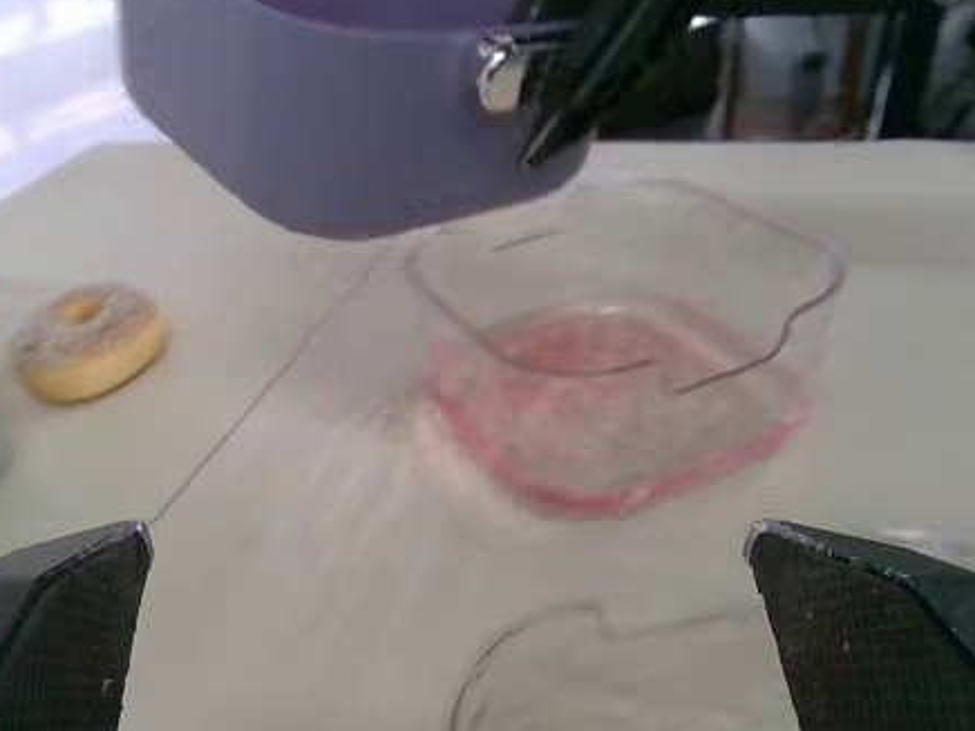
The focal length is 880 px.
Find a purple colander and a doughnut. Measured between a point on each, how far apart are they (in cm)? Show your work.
Purple colander: at (327, 106), depth ~ 23.7 cm
Doughnut: at (90, 340), depth ~ 46.1 cm
Difference in the image plane ~ 13.8 cm
Depth difference = 46.1 - 23.7 = 22.4 cm
Straight-line distance = sqrt(difference in the image plane**2 + depth difference**2) = sqrt(13.8**2 + 22.4**2) = 26.3 cm
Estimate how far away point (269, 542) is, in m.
0.363
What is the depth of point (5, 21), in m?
0.866
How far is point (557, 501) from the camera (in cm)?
34.7
